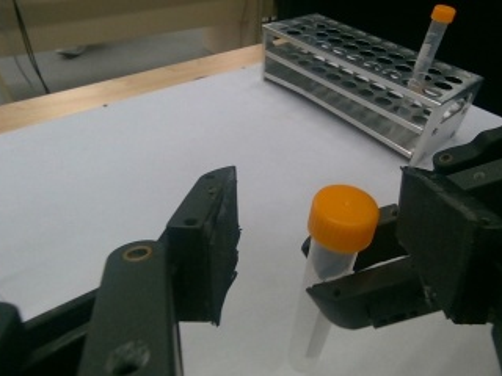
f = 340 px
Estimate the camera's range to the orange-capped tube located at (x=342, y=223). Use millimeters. Approximately 100 millimeters.
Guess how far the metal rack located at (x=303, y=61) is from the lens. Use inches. Approximately 16.6 inches.
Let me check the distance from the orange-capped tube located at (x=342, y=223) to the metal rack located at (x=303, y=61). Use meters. Approximately 0.363 meters.
